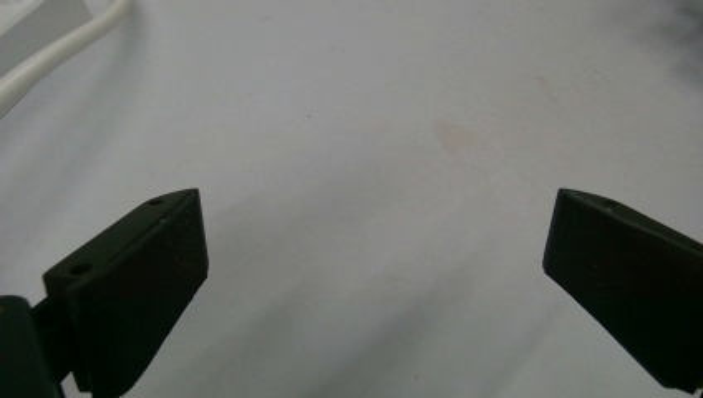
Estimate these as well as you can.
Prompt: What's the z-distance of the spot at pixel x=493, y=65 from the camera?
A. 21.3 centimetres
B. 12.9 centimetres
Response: A

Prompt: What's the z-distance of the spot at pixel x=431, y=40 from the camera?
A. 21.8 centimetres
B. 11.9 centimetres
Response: A

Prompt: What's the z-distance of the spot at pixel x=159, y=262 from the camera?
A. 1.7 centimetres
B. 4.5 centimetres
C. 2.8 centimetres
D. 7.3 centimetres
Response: D

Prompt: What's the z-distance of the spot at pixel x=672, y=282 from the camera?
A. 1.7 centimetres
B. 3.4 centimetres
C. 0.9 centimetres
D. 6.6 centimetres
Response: D

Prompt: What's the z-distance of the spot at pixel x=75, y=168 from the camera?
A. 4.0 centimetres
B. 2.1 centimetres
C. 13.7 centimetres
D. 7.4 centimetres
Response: C

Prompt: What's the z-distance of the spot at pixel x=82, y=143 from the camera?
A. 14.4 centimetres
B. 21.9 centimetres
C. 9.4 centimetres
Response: A

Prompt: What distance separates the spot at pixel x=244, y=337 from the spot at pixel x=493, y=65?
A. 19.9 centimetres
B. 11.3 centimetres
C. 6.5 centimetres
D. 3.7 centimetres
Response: A

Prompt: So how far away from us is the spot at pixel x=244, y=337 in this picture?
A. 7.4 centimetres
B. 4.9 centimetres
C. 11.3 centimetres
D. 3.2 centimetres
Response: C

